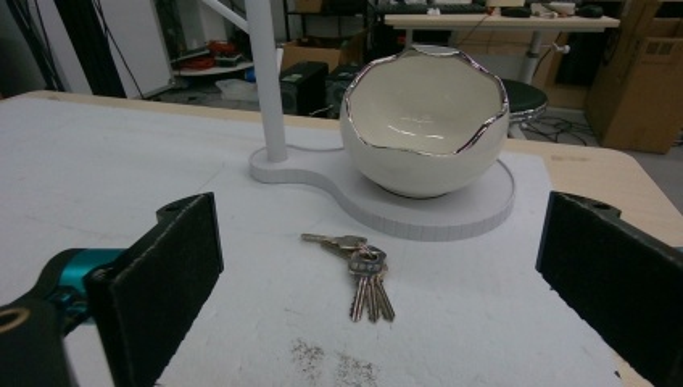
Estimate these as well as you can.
**Question:** how far away is the surface at x=490, y=21 from the camera in this shot
Report lengths in cm. Digits only.
**Answer:** 121.2

**Question:** The surface at x=192, y=363 or the keys near x=361, y=273, which one's closer?
**Answer:** surface at x=192, y=363

**Question:** Need the camera-distance difference: the surface at x=630, y=108 minus the surface at x=401, y=207. Report lengths in cm. Digits only.
**Answer:** 137.2

